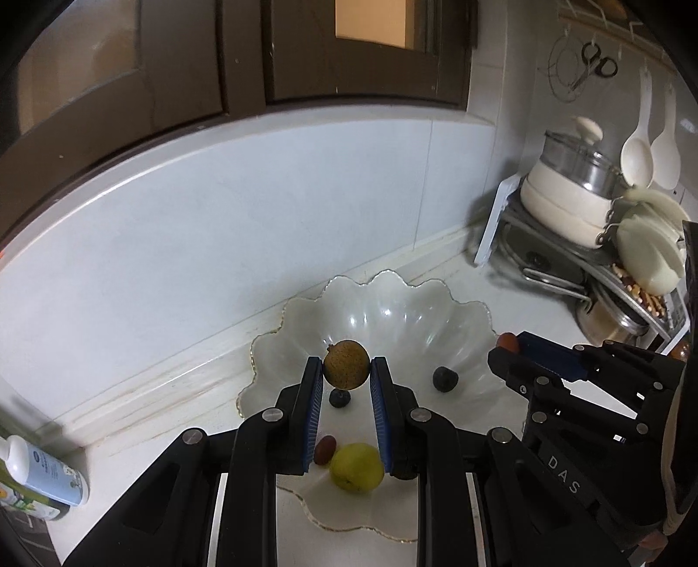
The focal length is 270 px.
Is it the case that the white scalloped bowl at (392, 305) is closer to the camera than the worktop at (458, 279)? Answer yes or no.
yes
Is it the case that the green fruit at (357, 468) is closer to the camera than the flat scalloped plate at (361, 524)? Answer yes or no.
no
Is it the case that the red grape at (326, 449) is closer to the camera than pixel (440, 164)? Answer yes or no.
yes
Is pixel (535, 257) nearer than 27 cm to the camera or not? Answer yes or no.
no
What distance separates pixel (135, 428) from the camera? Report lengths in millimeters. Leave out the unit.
229
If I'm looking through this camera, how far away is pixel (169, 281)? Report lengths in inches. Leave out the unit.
7.8
